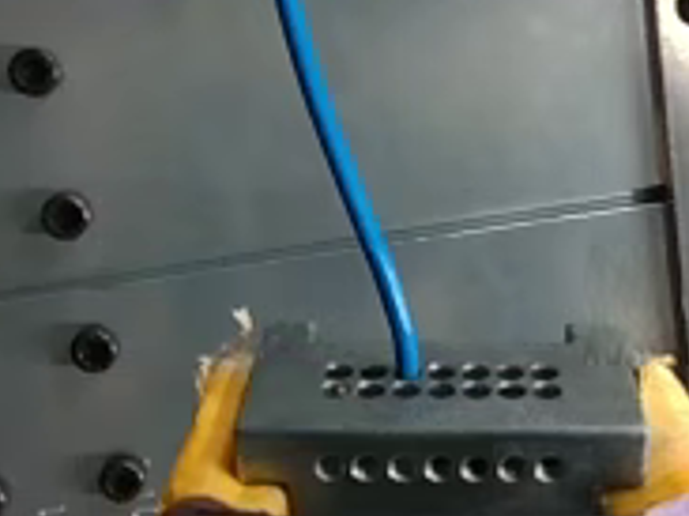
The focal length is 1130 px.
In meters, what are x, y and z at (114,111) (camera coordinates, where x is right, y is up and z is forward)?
(-0.048, 0.031, 0.241)

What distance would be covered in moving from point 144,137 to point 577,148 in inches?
3.66

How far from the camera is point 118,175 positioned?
24.4 centimetres

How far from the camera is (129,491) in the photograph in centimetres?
26.0

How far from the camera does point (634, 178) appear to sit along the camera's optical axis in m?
0.25

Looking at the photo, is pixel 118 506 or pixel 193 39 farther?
pixel 118 506

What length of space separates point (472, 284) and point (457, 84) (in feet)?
0.15

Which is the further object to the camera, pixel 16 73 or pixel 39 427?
pixel 39 427

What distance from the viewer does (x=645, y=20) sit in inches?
9.36

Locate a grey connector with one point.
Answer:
[442, 427]

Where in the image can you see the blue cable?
(314, 88)

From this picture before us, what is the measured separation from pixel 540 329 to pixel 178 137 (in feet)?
0.30

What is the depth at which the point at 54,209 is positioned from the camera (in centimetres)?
24.3

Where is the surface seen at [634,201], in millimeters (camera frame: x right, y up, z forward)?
(64, 13, 247)

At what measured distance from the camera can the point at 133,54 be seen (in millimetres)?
238

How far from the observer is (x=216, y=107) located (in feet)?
0.79

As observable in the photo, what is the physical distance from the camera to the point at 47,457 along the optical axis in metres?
0.26

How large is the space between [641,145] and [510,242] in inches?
1.41
